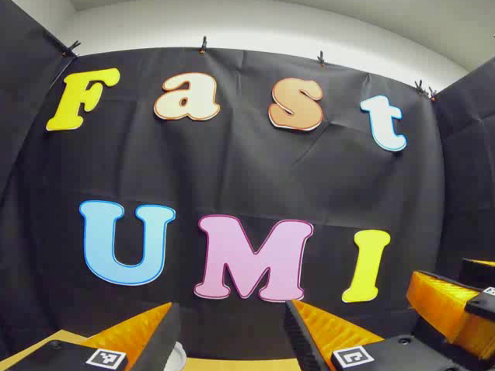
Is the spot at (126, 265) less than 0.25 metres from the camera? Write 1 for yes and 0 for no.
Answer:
0
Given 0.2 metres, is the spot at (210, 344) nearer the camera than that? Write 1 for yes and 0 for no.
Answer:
0
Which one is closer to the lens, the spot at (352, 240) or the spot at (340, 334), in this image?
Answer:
The spot at (340, 334) is the nearer one.
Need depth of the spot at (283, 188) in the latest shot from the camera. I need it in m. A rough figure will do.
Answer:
Somewhere near 0.66 metres.
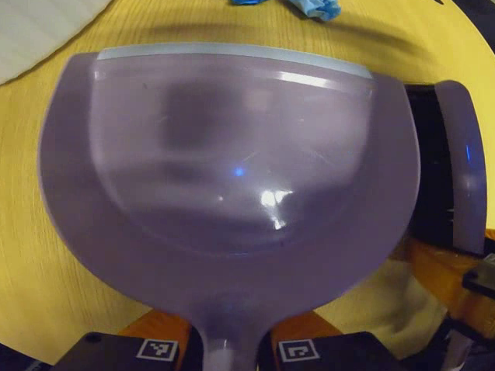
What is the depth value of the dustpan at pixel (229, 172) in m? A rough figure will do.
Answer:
Somewhere near 0.14 metres.
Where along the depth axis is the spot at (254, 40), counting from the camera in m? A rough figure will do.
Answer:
0.15 metres from the camera.
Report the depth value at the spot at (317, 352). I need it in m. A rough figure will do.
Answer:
It's roughly 0.07 metres from the lens.
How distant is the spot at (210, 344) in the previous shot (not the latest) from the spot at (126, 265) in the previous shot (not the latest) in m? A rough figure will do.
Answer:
Around 0.37 metres.
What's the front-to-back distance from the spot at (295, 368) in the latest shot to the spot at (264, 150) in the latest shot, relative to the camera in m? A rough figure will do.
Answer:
It's 0.08 metres farther away.
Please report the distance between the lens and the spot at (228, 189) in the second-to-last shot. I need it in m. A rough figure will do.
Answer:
Depth: 0.65 metres.
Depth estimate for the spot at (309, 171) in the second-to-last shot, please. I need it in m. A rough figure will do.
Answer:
It's about 0.67 metres away.
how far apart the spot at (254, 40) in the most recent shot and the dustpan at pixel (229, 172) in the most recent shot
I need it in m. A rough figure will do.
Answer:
The distance is about 0.11 metres.
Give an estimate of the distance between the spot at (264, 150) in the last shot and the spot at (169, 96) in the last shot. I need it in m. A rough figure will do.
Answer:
0.07 metres or so.
